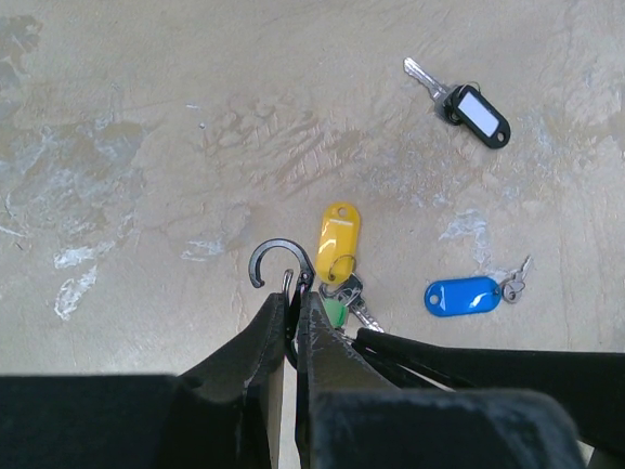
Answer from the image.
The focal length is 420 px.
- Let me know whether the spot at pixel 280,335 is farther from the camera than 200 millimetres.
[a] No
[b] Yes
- a
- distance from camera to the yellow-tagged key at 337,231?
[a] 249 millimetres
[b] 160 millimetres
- a
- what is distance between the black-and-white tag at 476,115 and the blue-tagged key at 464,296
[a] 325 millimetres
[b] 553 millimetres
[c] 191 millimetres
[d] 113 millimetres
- d
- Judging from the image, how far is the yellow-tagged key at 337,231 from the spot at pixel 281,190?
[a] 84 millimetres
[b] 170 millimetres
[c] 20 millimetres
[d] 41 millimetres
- d
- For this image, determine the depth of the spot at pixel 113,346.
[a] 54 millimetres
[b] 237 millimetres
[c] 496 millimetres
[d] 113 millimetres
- b
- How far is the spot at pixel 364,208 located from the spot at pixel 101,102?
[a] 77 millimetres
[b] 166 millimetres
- b
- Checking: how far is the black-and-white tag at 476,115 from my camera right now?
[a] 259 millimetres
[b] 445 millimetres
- a
